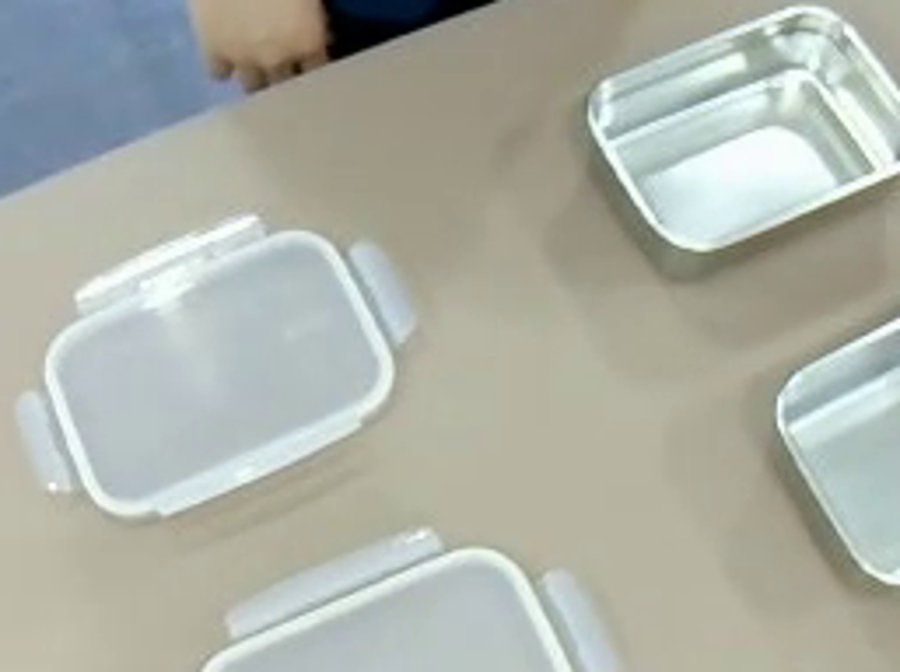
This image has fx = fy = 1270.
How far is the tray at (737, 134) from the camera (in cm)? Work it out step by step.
True span ≈ 12.1 cm
Opposite edges: (712, 40), (799, 216)
Span in pixels = √((799 - 712)² + (216 - 40)²) = 196 px
Depth = focal length · true span / span in pixels = 1270 · 12.1 / 196 = 78.4 cm
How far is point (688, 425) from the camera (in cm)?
69.3
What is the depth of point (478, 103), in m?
0.787
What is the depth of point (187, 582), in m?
0.677
